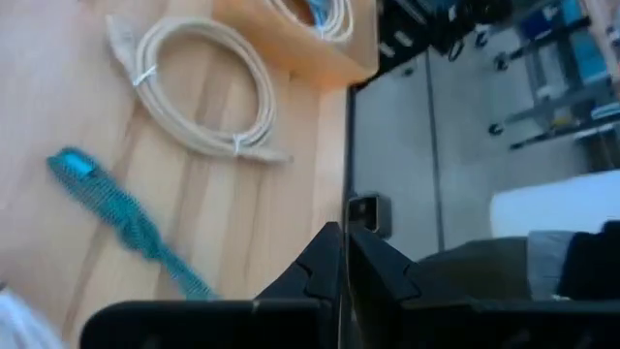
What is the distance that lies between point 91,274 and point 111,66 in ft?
0.522

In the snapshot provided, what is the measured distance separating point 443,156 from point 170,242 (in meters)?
2.364

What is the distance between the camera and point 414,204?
200.3cm

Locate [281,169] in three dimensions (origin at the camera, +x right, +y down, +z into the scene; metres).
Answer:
(-0.033, -0.009, 0.331)

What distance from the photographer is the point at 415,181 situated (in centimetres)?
206.8

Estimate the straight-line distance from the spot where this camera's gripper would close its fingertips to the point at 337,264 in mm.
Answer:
35

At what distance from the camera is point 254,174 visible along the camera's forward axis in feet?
1.011

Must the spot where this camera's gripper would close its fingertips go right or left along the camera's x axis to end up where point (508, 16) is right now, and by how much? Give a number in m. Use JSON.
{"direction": "right", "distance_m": 0.335}

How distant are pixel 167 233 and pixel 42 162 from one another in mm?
92

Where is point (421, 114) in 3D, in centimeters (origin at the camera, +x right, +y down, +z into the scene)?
(81.0, -46.4, 232.2)

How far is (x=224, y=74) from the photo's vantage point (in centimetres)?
31.5

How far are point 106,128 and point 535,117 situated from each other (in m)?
3.412

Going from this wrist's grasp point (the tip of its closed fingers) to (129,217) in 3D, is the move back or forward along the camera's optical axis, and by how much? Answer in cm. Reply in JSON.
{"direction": "forward", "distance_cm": 10.7}

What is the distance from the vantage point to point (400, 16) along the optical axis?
23.17 inches

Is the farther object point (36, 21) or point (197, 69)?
point (197, 69)

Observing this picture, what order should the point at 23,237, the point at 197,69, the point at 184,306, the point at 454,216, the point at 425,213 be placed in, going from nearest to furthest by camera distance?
the point at 184,306 → the point at 23,237 → the point at 197,69 → the point at 425,213 → the point at 454,216

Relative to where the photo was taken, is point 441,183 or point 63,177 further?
point 441,183

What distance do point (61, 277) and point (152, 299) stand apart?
5.7 centimetres

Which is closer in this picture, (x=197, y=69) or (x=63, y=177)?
(x=63, y=177)

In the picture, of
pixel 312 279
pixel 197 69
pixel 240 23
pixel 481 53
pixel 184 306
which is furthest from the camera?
pixel 481 53

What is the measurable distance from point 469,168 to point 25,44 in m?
2.716

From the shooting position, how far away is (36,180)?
7.87 inches

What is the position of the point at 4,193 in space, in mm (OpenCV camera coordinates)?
(-188, 10, 189)

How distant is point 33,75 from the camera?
0.699 ft

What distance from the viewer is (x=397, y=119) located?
6.975 feet

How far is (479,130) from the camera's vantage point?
2712 mm

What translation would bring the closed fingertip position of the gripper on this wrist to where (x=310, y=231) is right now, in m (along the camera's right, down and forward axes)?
(-0.012, 0.038, 0.226)
